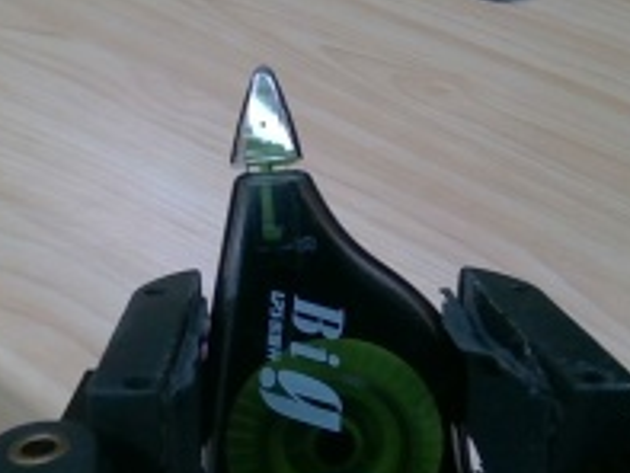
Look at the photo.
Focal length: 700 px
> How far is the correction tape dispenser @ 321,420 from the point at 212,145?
24.1 cm
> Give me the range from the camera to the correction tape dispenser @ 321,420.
8.2 cm
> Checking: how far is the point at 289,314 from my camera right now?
8.5 cm
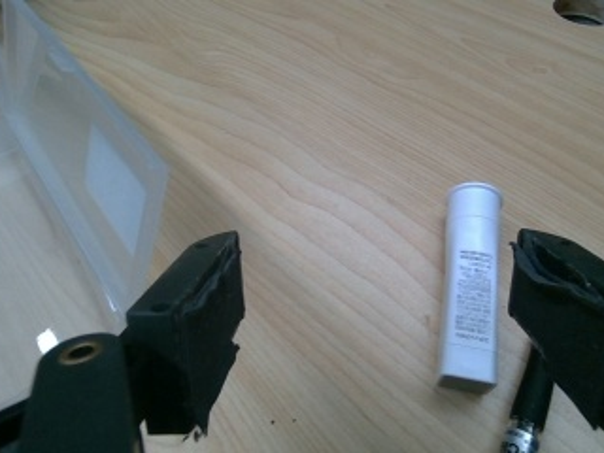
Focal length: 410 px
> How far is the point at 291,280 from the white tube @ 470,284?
8.0 cm
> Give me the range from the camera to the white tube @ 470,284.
15.8 cm
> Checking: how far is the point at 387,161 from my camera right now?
23.1 cm
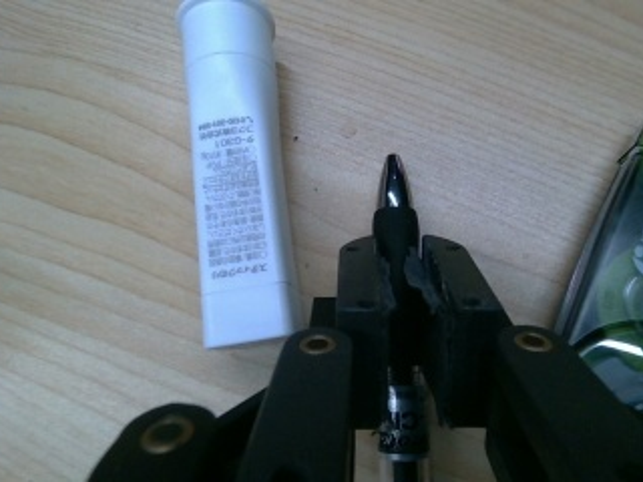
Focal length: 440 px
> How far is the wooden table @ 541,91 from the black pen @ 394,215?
7.0 cm
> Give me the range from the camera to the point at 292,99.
13.3 cm
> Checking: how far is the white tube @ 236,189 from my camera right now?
10.2 cm
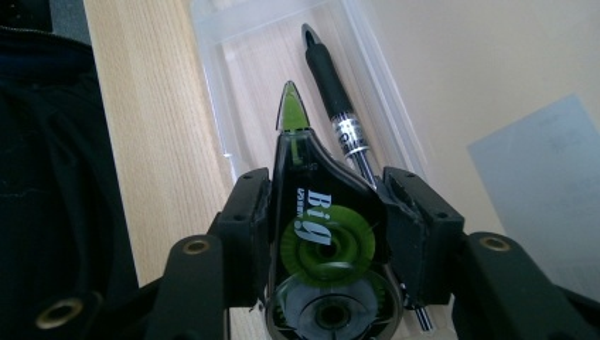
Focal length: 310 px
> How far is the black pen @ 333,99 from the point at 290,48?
4.3 cm
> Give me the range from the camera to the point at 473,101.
14.1 cm
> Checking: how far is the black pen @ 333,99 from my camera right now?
14.2 cm
